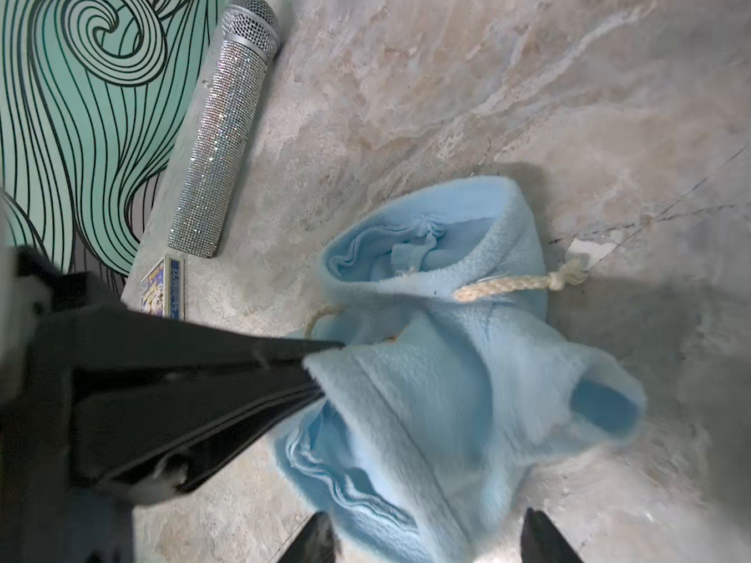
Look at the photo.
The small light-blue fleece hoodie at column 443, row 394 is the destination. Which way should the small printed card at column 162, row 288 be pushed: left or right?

Right.

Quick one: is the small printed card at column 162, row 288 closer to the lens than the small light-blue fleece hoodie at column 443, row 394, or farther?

Farther.

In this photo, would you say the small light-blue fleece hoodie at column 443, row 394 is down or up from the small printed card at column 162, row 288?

Down.

